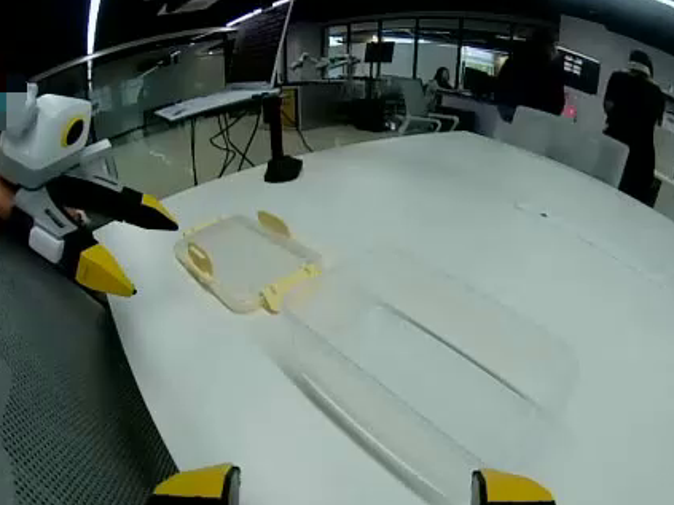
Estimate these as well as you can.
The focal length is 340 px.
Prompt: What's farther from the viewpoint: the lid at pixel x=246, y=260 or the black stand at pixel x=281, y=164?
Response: The black stand

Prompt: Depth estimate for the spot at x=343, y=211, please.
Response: Around 461 mm

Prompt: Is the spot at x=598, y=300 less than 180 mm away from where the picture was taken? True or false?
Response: False

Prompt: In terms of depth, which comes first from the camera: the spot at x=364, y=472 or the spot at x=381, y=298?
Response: The spot at x=364, y=472

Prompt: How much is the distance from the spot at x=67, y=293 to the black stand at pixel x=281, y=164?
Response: Around 412 mm

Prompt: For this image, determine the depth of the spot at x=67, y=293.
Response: Around 259 mm

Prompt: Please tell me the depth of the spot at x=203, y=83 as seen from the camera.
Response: Around 4259 mm

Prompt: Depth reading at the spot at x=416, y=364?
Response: Around 234 mm

